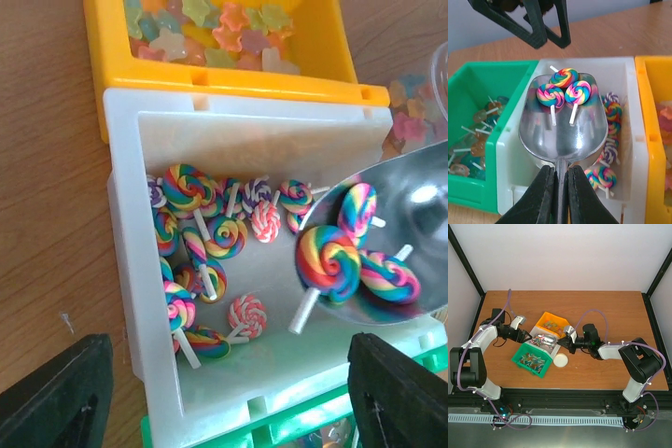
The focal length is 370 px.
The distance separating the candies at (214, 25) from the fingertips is 8.6 inches.
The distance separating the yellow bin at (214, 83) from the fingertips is 4.0 inches.
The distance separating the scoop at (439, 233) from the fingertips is 4.6 inches.
